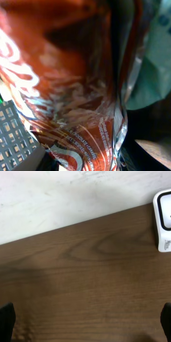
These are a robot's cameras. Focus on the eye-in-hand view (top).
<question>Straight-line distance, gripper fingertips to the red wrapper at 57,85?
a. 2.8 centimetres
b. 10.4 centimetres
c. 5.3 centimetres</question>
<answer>c</answer>
